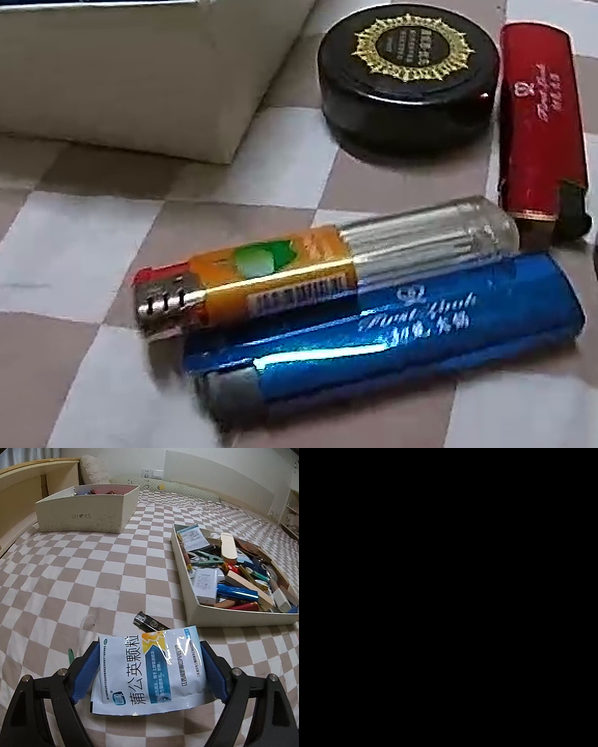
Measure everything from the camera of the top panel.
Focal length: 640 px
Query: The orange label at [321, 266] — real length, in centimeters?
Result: I'd guess 2.9 cm.
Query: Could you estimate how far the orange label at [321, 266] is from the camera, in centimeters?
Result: The depth is 12.5 cm.
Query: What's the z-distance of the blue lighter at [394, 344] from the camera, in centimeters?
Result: It's 12.2 cm away.
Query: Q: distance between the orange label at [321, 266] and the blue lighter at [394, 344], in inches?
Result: It's about 0.8 in.
